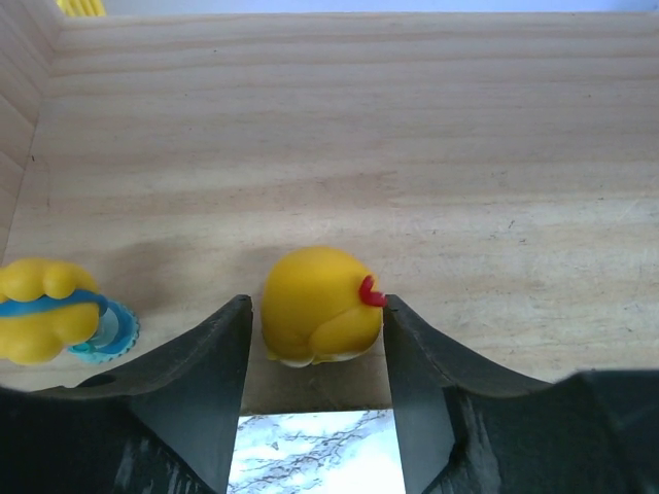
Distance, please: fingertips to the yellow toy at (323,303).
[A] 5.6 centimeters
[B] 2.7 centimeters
B

